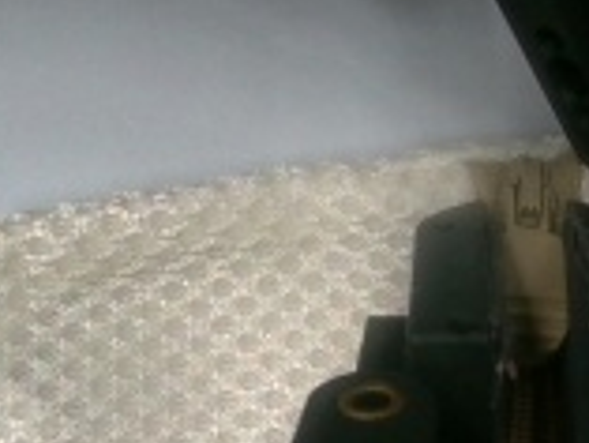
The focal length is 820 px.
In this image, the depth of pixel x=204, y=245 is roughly 11.9 cm.
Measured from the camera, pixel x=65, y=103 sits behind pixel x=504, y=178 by 3.3 cm.
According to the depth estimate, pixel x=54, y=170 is 13.1 cm from the camera.
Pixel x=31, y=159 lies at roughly 13.2 cm from the camera.
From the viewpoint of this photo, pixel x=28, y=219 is 12.1 cm away.
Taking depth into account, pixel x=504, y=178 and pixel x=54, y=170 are 6.9 cm apart.
